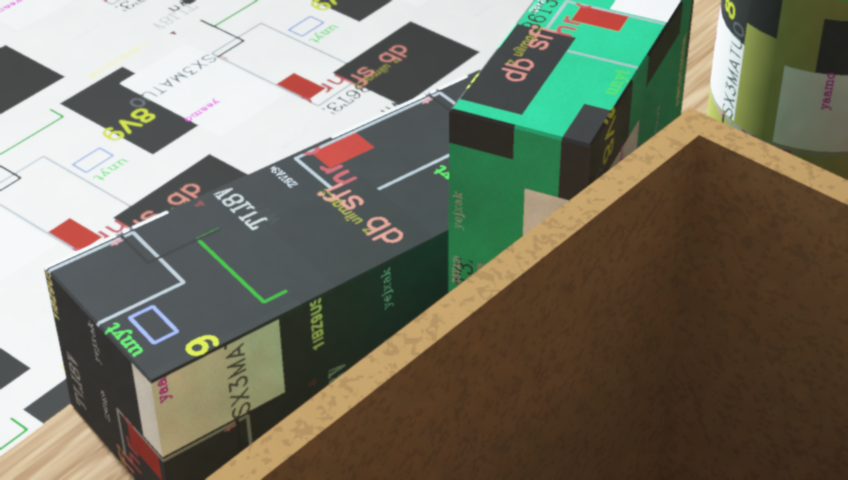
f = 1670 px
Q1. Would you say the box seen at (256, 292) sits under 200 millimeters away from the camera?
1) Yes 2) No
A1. 2) No

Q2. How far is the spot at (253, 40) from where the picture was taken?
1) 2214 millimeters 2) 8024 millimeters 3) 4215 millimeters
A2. 1) 2214 millimeters

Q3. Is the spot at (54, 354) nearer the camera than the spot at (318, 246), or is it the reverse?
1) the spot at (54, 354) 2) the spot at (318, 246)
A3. 2) the spot at (318, 246)

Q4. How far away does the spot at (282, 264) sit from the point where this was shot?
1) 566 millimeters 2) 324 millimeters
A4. 1) 566 millimeters

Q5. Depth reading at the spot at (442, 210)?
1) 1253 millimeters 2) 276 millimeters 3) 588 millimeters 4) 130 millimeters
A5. 3) 588 millimeters

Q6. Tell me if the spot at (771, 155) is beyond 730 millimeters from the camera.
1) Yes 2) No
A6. 2) No

